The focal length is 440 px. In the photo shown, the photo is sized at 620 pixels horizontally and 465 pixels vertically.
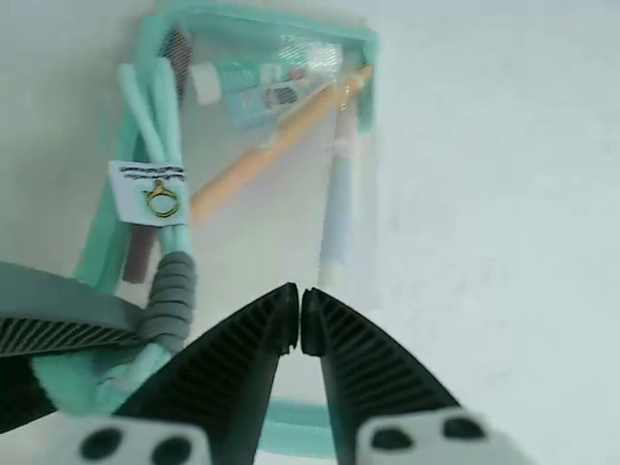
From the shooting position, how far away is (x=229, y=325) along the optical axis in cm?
10.9

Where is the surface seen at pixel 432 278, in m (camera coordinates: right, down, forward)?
(0.075, 0.031, 0.294)

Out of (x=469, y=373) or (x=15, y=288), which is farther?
(x=469, y=373)

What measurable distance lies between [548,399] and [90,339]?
0.319 metres

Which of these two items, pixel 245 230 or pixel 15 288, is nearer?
pixel 15 288

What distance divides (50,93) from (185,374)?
0.214 meters

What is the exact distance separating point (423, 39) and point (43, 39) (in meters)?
0.213

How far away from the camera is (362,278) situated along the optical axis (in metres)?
0.284

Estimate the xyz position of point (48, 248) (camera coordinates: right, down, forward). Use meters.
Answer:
(-0.153, 0.009, 0.247)

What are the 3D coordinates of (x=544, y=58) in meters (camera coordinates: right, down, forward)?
(0.144, -0.112, 0.282)

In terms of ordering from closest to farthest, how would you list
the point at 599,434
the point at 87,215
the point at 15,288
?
the point at 15,288 → the point at 87,215 → the point at 599,434

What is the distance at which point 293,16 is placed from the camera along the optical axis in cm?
24.4

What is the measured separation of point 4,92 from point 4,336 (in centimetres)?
16.8

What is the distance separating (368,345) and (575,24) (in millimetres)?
285

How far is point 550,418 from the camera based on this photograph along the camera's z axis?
0.332 m

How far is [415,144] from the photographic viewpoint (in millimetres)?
276

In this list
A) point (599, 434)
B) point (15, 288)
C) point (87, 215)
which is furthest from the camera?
point (599, 434)

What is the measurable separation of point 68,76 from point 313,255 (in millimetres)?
168

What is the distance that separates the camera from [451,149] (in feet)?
0.923

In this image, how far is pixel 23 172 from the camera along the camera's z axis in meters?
0.239

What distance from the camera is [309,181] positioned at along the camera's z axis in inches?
10.52

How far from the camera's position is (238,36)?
0.248 m

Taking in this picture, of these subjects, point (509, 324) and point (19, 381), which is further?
point (509, 324)
